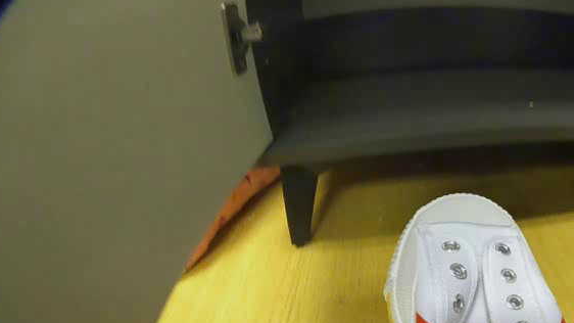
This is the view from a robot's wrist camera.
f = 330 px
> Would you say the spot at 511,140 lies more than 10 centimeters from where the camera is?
Yes
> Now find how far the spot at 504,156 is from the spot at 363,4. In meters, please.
0.312 meters
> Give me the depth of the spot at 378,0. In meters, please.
0.394 meters
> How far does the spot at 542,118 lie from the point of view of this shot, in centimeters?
20.0 centimeters
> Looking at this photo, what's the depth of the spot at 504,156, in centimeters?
35.7 centimeters
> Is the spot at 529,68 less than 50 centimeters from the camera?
Yes
